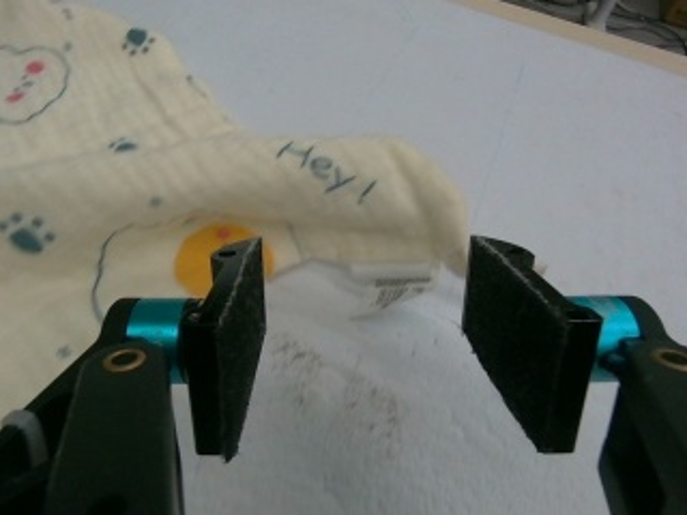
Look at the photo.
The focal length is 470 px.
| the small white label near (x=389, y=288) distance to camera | 0.177 meters |
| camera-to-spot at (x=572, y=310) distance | 0.073 meters |
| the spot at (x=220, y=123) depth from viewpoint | 0.221 meters |
